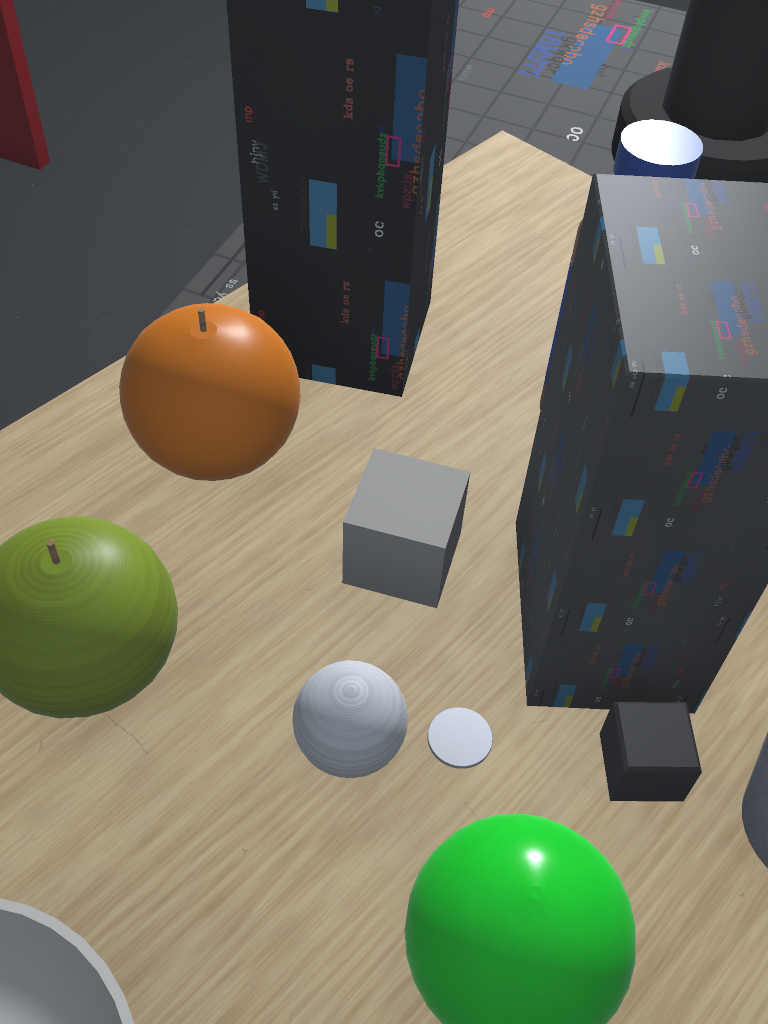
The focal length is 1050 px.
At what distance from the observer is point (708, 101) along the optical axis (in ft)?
1.86

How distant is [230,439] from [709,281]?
0.653 ft

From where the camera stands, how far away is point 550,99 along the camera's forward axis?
2.188 feet

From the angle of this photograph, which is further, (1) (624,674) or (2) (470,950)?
(1) (624,674)

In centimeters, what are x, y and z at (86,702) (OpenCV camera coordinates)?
(-9.9, 6.3, 34.8)

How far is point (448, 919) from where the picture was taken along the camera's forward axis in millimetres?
284

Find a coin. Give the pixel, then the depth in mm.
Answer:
(460, 737), 379 mm

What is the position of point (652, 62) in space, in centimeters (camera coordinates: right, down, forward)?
(18.0, -30.1, 70.2)

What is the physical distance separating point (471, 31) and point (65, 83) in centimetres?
160.3

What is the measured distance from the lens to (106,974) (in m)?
0.30

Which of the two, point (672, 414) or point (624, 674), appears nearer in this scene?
point (672, 414)

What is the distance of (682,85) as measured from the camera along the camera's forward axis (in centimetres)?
57.4

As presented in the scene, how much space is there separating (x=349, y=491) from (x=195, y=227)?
57.39 inches

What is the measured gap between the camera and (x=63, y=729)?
0.38m

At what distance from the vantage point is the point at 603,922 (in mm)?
282

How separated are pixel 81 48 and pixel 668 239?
7.143ft

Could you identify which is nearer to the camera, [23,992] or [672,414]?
[672,414]

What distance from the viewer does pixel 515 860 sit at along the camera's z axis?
0.943 feet
